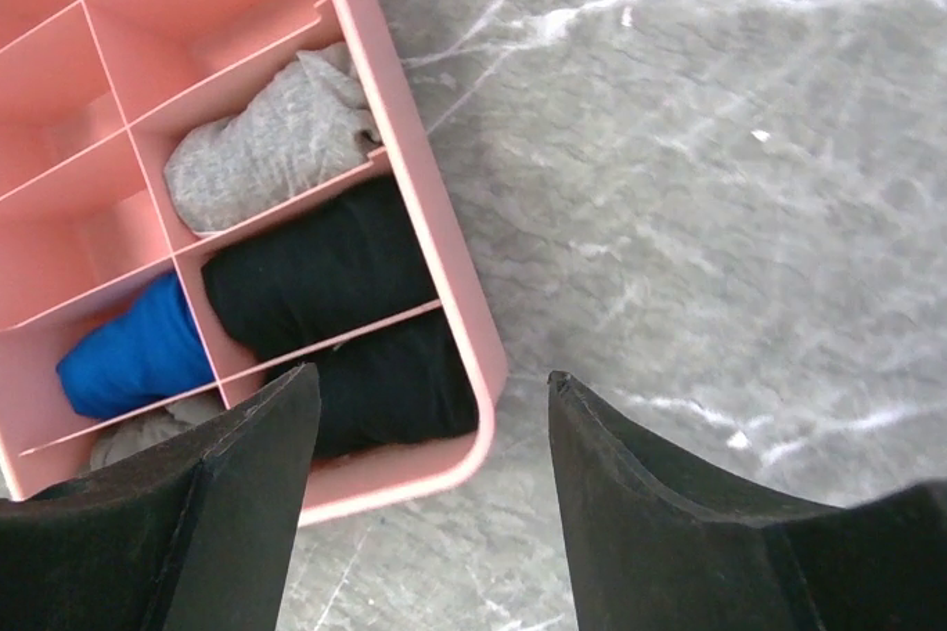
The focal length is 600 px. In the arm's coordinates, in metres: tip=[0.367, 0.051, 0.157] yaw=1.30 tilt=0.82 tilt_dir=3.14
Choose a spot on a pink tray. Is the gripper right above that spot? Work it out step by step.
Pink tray: pixel (43, 80)
Where the gripper would land: (527, 320)
Gap right in the picture ≈ -0.241 m
Gap up in the picture ≈ 0.122 m
Picture right, in the arm's axes = (cos(yaw), sin(yaw)) = (cos(1.30), sin(1.30)) = (0.267, 0.964)
Picture up, in the arm's axes = (-sin(yaw), cos(yaw)) = (-0.964, 0.267)
Move = gap right * picture right + gap up * picture up = -0.241 * (0.267, 0.964) + 0.122 * (-0.964, 0.267) = (-0.182, -0.200) m
Target = tip + move = (0.367, 0.051) + (-0.182, -0.200) = (0.185, -0.149) m
Length of the move = sqrt((-0.182)^2 + (-0.200)^2) = 0.270 m
Lined up (within 0.02 m)? 0.270 >= 0.02, so no
